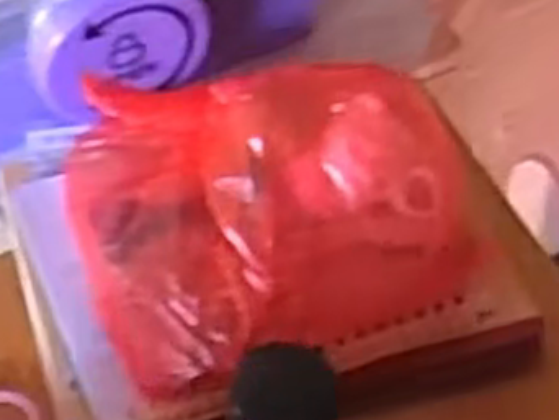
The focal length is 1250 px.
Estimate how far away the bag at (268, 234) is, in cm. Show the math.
Edges: (70, 225), (472, 228)
Physical size ≈ 16.7 cm
Size in pixels = √((472 − 70)² + (228 − 225)²) = 402 px
Distance from the camera = focal length × physical size ÷ size in pixels = 1250 × 16.7 ÷ 402 = 51.9 cm
